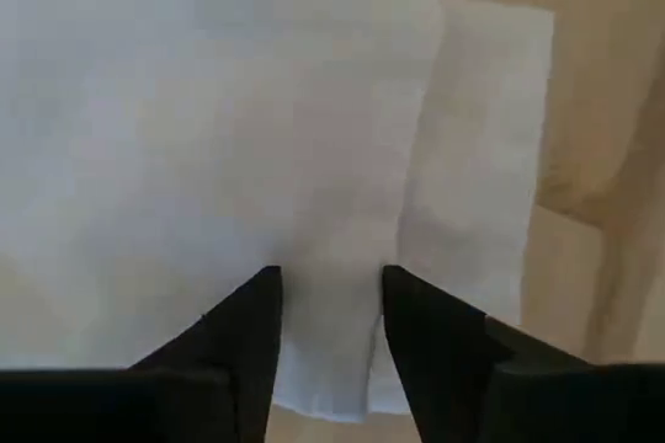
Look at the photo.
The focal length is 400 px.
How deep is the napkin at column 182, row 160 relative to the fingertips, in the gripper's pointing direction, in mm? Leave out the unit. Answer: 12
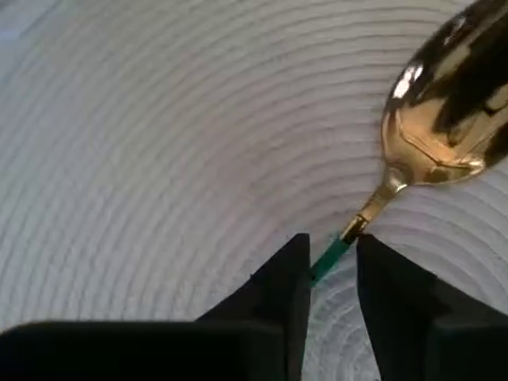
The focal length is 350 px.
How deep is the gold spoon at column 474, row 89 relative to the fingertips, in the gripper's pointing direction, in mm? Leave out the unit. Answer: 13
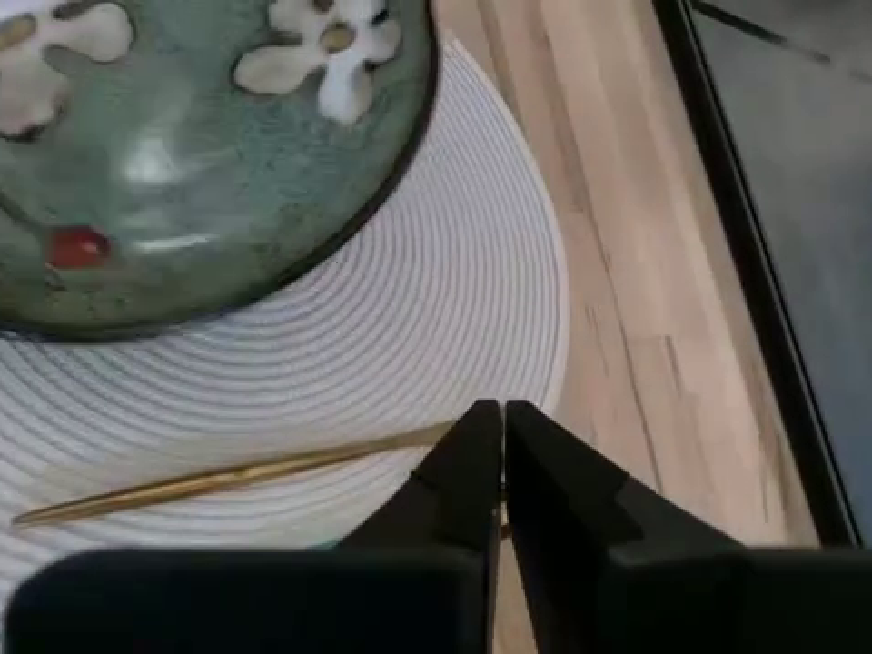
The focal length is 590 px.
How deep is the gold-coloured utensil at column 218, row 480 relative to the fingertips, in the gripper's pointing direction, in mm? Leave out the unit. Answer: 96
